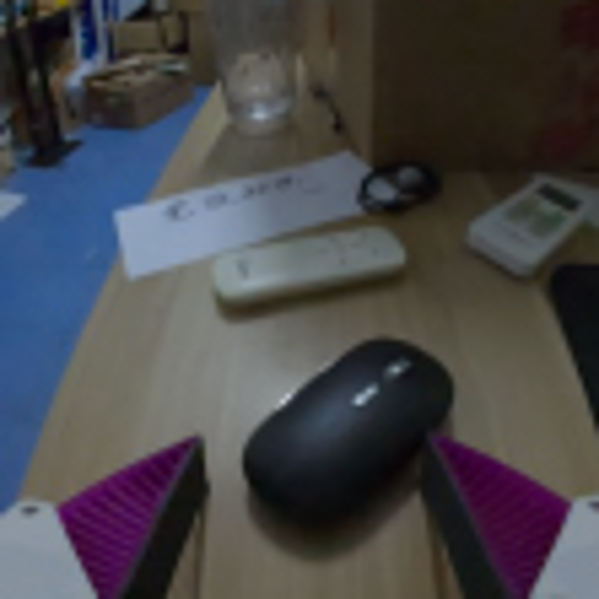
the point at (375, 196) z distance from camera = 35.3 cm
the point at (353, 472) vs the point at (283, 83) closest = the point at (353, 472)
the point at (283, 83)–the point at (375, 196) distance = 17.0 cm
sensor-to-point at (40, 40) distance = 183.8 cm
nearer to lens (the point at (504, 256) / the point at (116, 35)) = the point at (504, 256)
